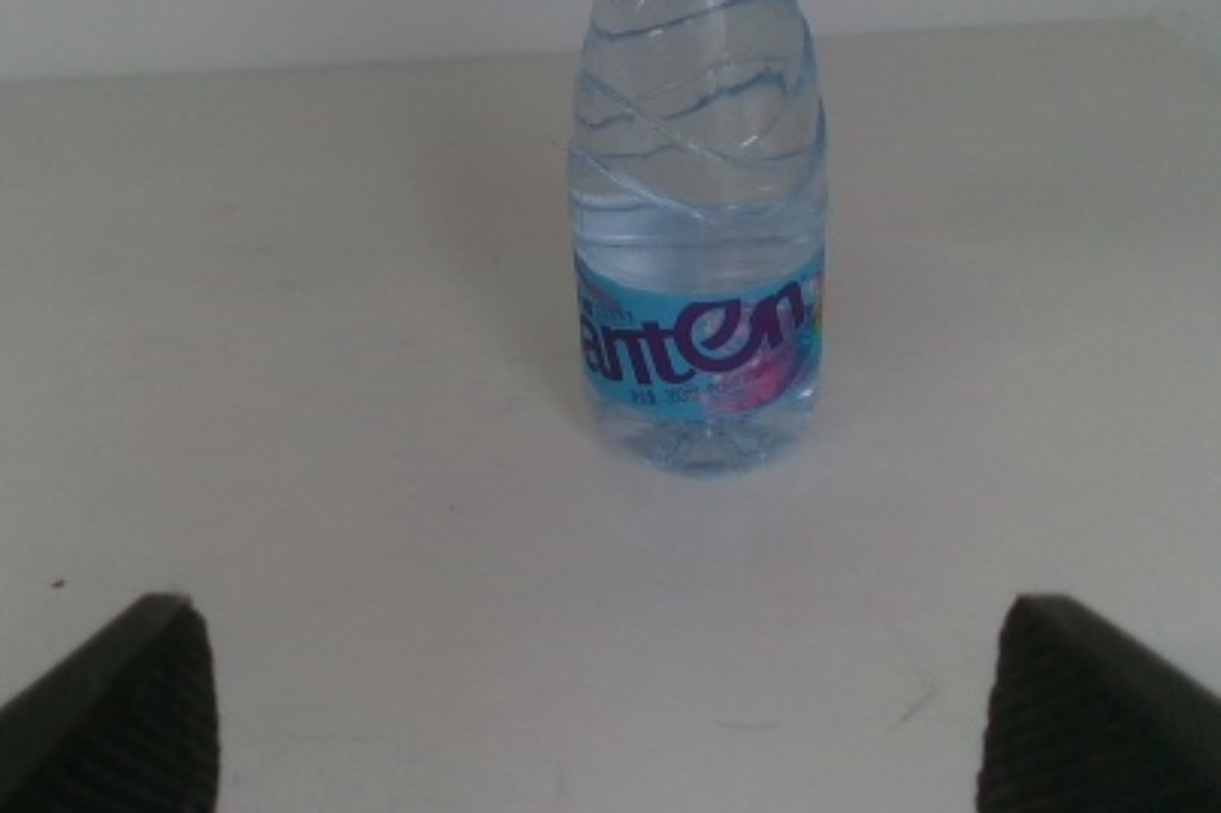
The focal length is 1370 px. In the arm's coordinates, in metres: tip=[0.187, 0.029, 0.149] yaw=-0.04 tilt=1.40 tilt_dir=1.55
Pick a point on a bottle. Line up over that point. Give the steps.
Bottle: pixel (696, 158)
Going straight down, the gripper lands: below the picture
Gap right in the picture ≈ 0.027 m
Gap up in the picture ≈ 0.204 m
Picture right, in the arm's axes = (cos(yaw), sin(yaw)) = (cos(-0.04), sin(-0.04)) = (0.999, -0.040)
Picture up, in the arm's axes = (-sin(yaw), cos(yaw)) = (0.040, 0.999)
Move = gap right × picture right + gap up × picture up = 0.027 × (0.999, -0.040) + 0.204 × (0.040, 0.999) = (0.035, 0.203) m
Goal = tip + move = (0.187, 0.029) + (0.035, 0.203) = (0.222, 0.232) m
Distance to move = √(0.035² + 0.203²) = 0.206 m
Already lined up (within 0.02 m)? 0.206 ≥ 0.02, so no
